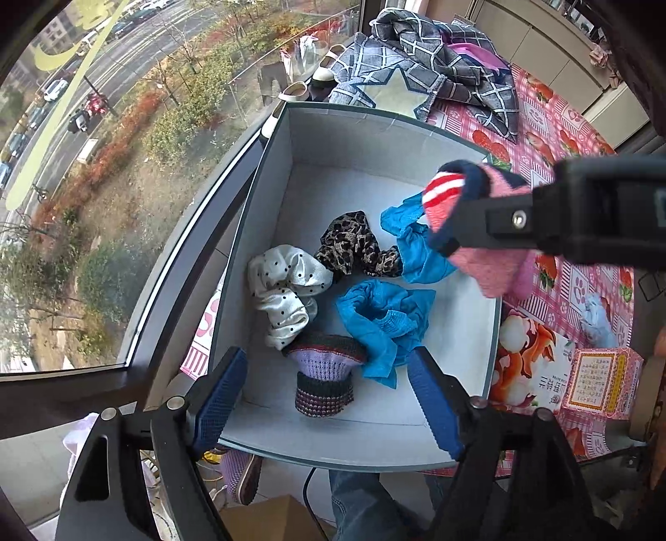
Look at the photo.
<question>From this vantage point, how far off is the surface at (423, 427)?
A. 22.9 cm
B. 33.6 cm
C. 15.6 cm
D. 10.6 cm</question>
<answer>A. 22.9 cm</answer>
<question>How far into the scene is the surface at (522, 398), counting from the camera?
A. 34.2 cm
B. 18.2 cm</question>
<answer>B. 18.2 cm</answer>
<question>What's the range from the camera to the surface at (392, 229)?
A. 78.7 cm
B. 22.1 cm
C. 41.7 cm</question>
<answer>B. 22.1 cm</answer>
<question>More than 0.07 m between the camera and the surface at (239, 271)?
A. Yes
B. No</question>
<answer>A. Yes</answer>
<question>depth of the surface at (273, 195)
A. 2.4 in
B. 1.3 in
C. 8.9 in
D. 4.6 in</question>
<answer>C. 8.9 in</answer>
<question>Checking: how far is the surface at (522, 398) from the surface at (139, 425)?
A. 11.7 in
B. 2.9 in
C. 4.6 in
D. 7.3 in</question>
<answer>A. 11.7 in</answer>
